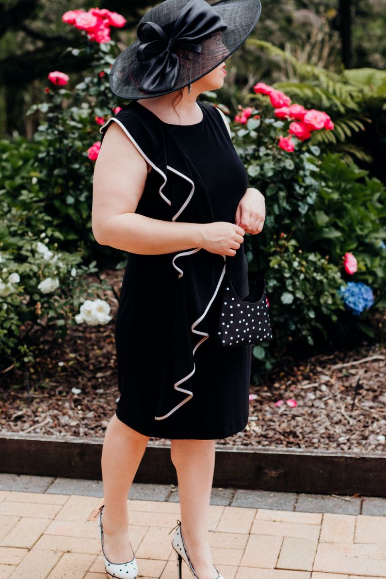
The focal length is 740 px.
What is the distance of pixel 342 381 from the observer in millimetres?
3638

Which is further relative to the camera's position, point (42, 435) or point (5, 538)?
point (42, 435)

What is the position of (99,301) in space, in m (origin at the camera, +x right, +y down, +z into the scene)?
(-0.44, 0.05, 3.49)

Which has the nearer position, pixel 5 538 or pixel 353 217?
pixel 5 538

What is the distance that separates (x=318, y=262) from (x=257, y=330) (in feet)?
5.25

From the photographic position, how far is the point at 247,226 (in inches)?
85.7

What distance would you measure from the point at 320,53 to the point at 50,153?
7.91 meters

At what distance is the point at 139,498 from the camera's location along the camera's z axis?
2925 mm

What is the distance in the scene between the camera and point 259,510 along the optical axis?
2.81 m

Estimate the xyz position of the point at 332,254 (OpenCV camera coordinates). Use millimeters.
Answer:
(736, -187, 3895)

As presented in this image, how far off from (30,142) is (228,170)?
511 cm

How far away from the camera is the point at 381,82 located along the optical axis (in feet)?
17.9

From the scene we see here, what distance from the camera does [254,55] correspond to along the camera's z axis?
12.7 meters

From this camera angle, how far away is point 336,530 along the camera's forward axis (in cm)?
265

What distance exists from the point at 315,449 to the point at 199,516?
2.96 feet

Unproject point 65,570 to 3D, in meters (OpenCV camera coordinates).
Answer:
(-0.42, 0.93, 2.47)

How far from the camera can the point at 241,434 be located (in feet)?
10.6

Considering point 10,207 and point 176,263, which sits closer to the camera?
point 176,263

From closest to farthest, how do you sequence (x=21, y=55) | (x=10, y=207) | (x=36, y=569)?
(x=36, y=569) → (x=10, y=207) → (x=21, y=55)

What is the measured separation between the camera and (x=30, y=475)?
10.2 feet

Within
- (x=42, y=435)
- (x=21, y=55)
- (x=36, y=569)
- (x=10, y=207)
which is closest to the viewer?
(x=36, y=569)

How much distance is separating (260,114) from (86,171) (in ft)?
3.74

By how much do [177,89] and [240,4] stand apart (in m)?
0.40
